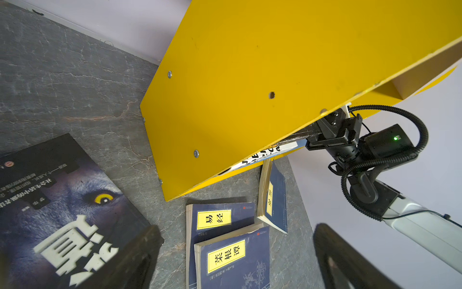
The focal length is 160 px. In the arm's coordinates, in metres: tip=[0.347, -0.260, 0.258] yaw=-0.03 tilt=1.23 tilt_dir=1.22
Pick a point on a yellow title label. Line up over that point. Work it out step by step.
Yellow title label: at (223, 256)
Spot straight below the gripper: (124, 259)
Error right in the picture ~ 0.162 m
Error up in the picture ~ 0.006 m
Picture right, in the arm's axes = (cos(yaw), sin(yaw)) = (cos(-0.03), sin(-0.03)) = (1.000, -0.030)
Picture up, in the arm's axes = (-sin(yaw), cos(yaw)) = (0.030, 1.000)
Move = error right * picture right + error up * picture up = 0.162 * (1.000, -0.030) + 0.006 * (0.030, 1.000) = (0.162, 0.001) m
Target = tip + move = (0.347, -0.260) + (0.162, 0.001) = (0.509, -0.259) m
Distance to move = sqrt(0.162**2 + 0.001**2) = 0.162 m
Lined up before the move (within 0.02 m)? 0.162 >= 0.02, so no
